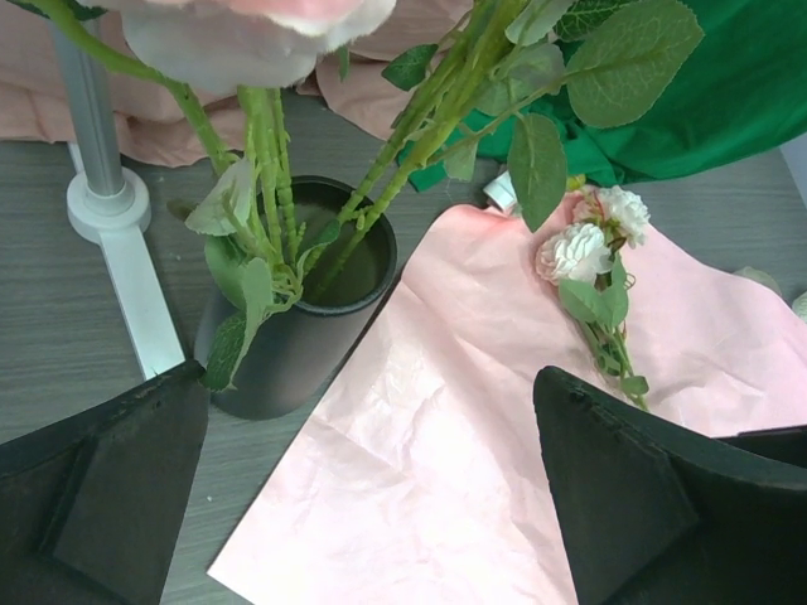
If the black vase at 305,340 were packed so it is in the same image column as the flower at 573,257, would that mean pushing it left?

No

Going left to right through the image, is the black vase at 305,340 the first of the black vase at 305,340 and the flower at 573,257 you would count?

Yes

